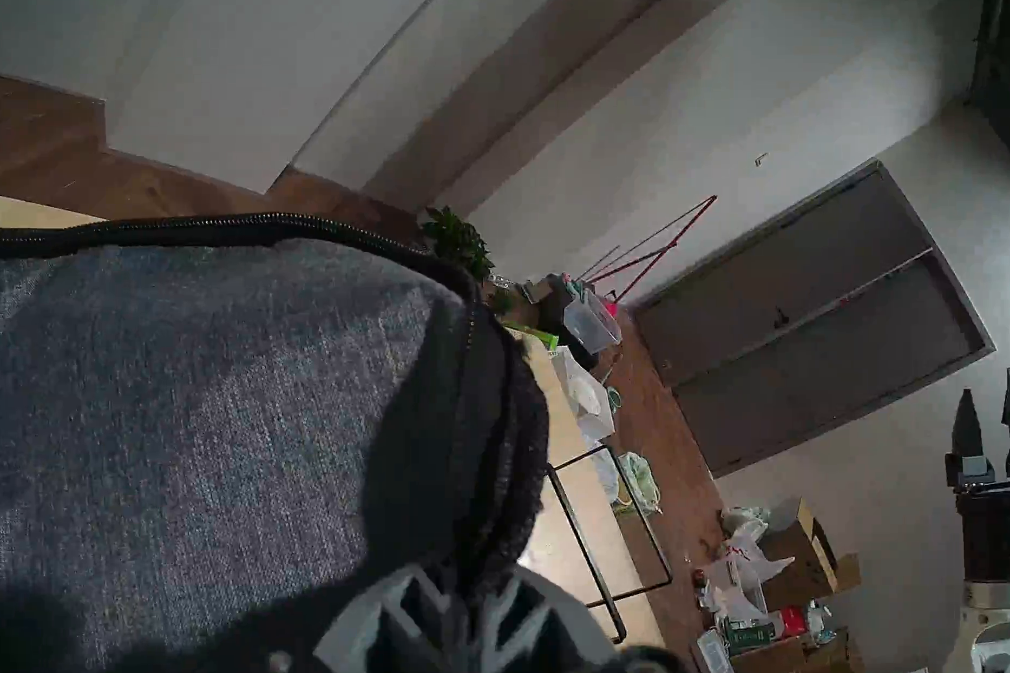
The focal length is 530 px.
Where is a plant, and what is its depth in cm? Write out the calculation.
Location: (456, 242)
Edge pixels: (428, 220), (492, 269)
Apparent size = √((492 - 428)² + (269 - 220)²) = 81 px
Physical size ≈ 30.6 cm
Distance from the camera = focal length · physical size / apparent size = 530 · 30.6 / 81 = 200.2 cm
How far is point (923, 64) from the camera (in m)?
2.38
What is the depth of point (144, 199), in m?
1.26
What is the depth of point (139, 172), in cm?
128.2
